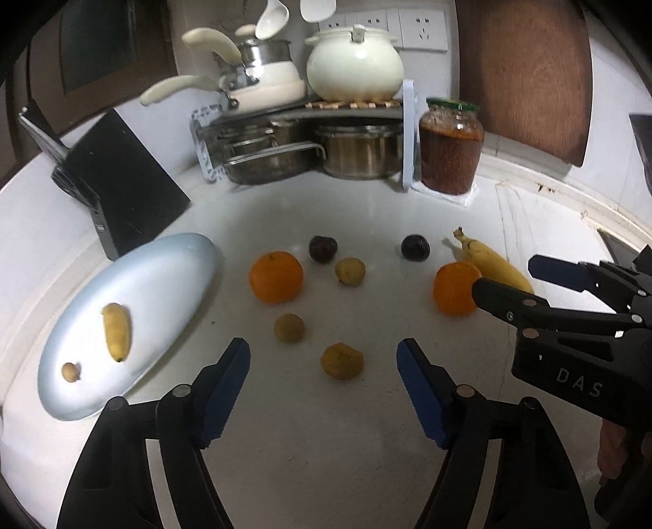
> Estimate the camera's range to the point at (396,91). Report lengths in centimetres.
The range from the camera to the point at (396,91) is 30.8 cm.
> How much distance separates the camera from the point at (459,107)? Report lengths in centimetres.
The camera is separated from the point at (459,107) by 24.0 cm.
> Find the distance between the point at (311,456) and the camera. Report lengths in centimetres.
The picture puts the point at (311,456) at a depth of 12.7 cm.
